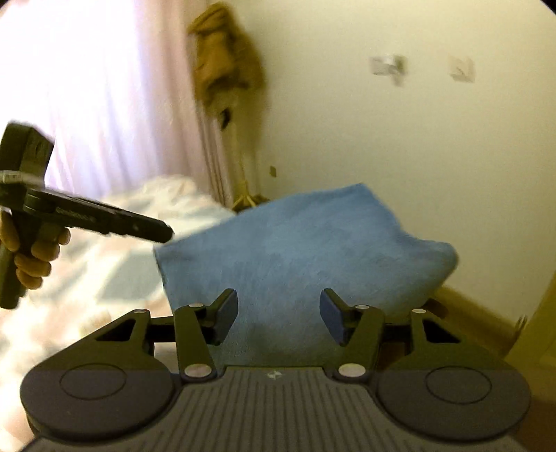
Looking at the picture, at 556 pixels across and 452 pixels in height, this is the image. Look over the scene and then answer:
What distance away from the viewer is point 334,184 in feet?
4.928

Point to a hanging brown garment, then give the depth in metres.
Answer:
(226,63), 1.357 metres

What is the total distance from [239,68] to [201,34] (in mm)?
385

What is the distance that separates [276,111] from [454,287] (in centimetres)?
153.7

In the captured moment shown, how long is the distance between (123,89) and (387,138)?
1670 mm

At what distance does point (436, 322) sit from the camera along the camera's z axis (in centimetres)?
7.6

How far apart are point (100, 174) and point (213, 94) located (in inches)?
38.09

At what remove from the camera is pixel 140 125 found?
150.4 centimetres

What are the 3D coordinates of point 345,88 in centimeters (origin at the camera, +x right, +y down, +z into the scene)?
(34.6, -76.2, 114.0)

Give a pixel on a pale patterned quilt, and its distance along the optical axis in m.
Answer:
(104, 278), 0.464 m

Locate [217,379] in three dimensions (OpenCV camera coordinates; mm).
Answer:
(-14, 34, 54)

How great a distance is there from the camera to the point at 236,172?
2.072 meters

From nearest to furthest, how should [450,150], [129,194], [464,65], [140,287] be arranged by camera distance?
[140,287], [464,65], [450,150], [129,194]

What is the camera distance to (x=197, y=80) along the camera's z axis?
1.464m

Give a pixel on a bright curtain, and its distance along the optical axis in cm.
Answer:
[87, 87], 115.6 cm

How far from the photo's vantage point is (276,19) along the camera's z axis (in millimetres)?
1243

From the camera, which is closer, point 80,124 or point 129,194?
point 129,194

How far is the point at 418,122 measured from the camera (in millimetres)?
917

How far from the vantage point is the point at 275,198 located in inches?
83.46

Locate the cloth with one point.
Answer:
(306, 243)
